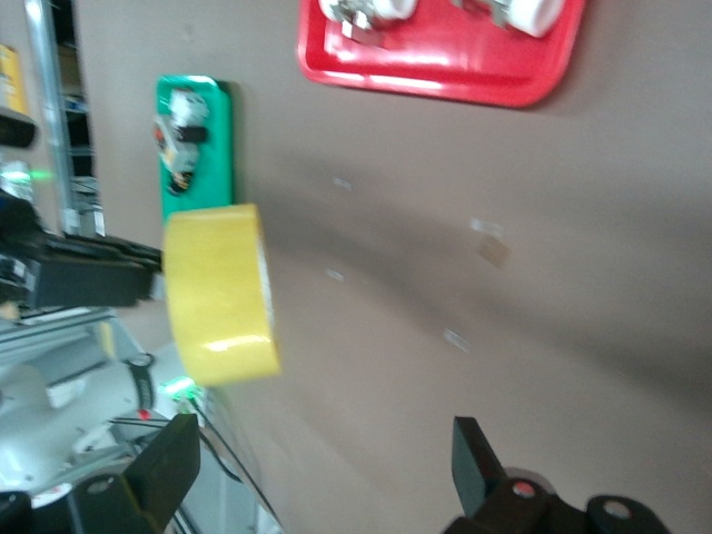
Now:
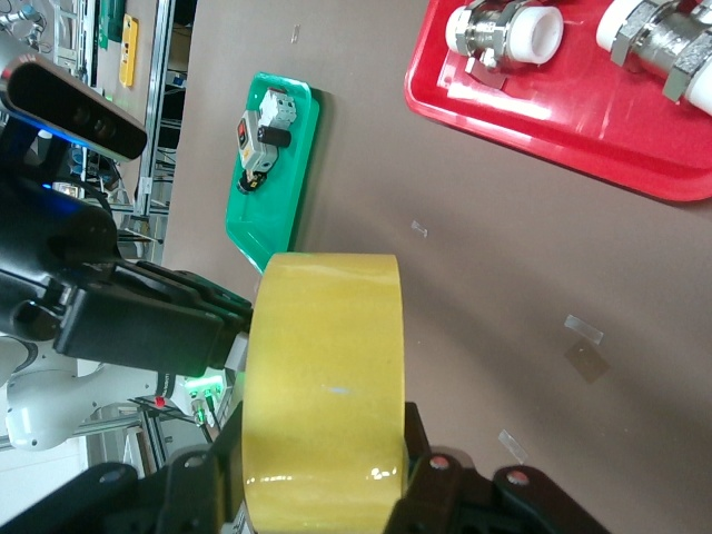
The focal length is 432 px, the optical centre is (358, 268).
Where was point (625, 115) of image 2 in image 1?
[475, 46]
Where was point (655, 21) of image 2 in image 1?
out of view
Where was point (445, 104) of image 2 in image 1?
[337, 68]
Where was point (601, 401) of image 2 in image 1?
[510, 279]
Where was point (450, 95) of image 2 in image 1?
[339, 60]
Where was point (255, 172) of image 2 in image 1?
[182, 174]
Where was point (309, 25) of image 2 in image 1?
[199, 21]
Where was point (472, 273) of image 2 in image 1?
[392, 208]
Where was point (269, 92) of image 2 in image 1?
[176, 93]
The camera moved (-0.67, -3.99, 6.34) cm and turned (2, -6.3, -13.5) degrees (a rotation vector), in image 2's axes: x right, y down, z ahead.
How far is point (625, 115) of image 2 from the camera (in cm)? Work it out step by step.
Same point in image 1: (475, 46)
Lens distortion: small
With the camera's turn undone = (475, 46) rotated by (-2, 6.3, 13.5) degrees = (574, 95)
Disparity in x = 574 - 625 = -51 px
Pixels from centre = 574 - 358 = 216 px
Depth = (focal length × move right - pixels from centre × move ahead) / disparity = (432 × (-0.67) - 216 × 6.34) / (-51) = (-289.44 - 1369.44) / (-51) = -1658.88 / (-51) = 32.5 cm
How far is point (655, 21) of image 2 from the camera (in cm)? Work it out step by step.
Same point in image 1: out of view, so can't triangulate
Depth ≈ 26.7 cm
